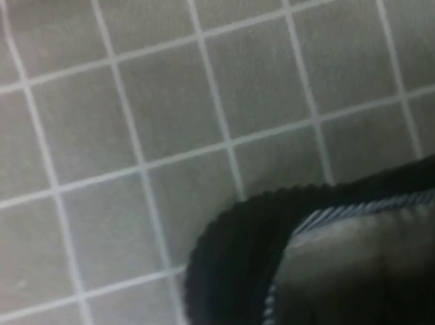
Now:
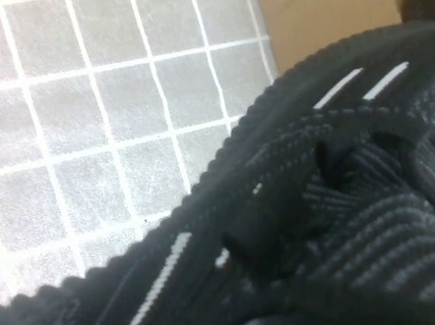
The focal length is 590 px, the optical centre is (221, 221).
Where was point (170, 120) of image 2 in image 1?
out of view
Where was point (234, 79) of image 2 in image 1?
out of view
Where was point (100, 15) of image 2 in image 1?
out of view
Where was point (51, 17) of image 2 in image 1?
out of view
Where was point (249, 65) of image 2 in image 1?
out of view
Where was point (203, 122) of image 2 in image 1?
out of view
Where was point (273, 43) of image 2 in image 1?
out of view
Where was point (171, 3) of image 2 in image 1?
out of view
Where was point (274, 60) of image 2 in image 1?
out of view
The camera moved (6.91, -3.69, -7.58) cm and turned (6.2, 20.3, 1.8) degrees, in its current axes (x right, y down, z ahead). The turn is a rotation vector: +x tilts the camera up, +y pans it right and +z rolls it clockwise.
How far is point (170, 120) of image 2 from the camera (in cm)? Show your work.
Match in image 1: out of view, so can't triangulate
Depth: about 37.6 cm
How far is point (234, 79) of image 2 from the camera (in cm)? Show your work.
Match in image 1: out of view, so can't triangulate
Depth: about 39.4 cm
